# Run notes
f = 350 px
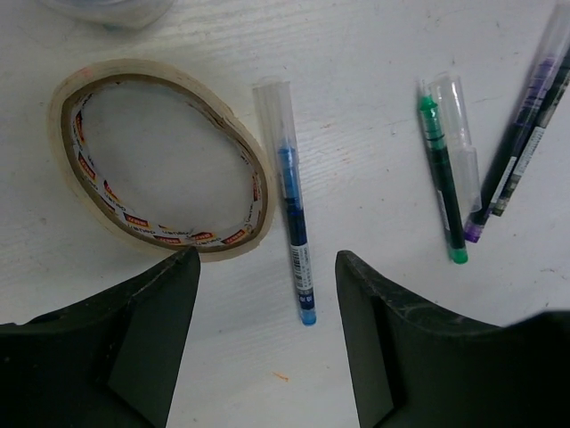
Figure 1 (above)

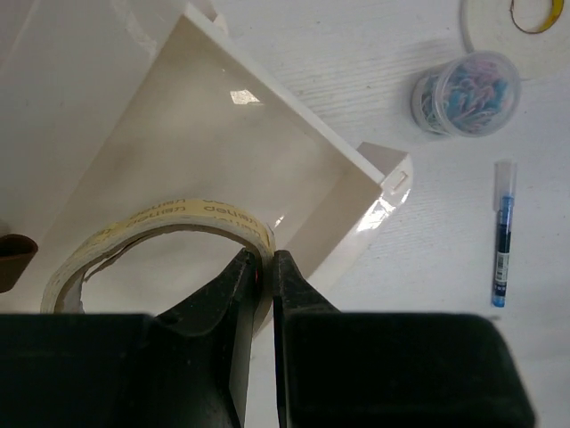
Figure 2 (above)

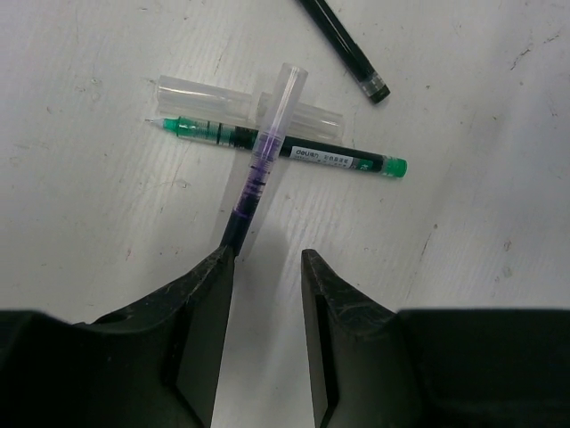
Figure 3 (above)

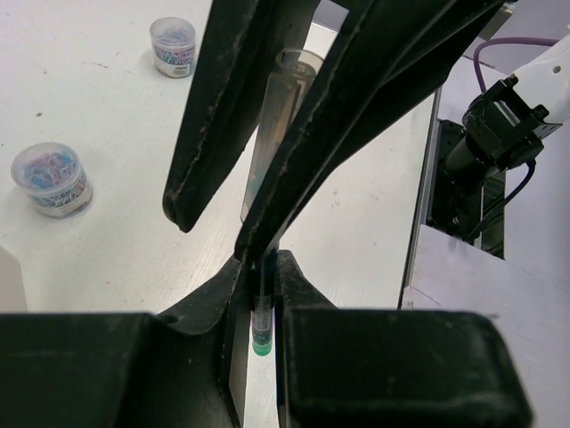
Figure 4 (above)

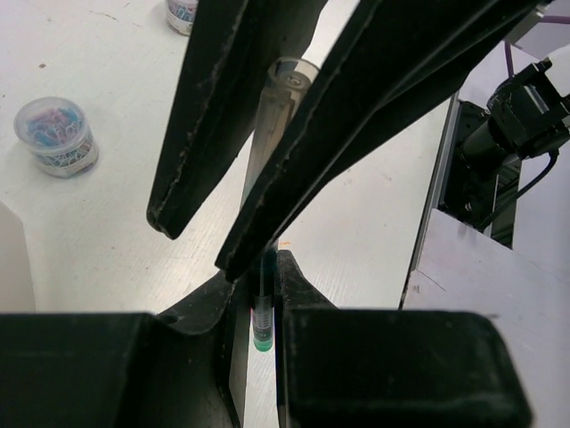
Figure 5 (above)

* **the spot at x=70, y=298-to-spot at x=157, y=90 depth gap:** 10.7 cm
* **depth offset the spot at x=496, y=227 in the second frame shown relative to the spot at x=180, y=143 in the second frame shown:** 10.8 cm
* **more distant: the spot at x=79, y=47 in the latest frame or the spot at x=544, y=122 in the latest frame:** The spot at x=79, y=47 in the latest frame
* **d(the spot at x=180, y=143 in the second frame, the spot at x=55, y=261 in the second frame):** 11.7 cm
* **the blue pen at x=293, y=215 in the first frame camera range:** 18.5 cm
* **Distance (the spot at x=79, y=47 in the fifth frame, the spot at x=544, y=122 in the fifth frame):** 52.6 cm
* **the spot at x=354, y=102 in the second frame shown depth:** 29.8 cm
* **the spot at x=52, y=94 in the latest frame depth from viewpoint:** 38.6 cm
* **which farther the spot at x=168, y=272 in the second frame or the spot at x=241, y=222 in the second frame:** The spot at x=168, y=272 in the second frame
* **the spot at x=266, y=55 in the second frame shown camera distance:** 28.7 cm
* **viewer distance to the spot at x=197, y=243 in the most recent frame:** 35.8 cm
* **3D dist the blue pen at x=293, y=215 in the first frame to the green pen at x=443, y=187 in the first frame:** 9.4 cm
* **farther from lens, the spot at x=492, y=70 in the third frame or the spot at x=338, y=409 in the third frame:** The spot at x=492, y=70 in the third frame
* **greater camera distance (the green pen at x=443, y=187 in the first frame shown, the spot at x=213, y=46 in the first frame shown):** The green pen at x=443, y=187 in the first frame shown
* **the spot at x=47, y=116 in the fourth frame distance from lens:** 42.3 cm
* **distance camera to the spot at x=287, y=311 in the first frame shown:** 21.7 cm
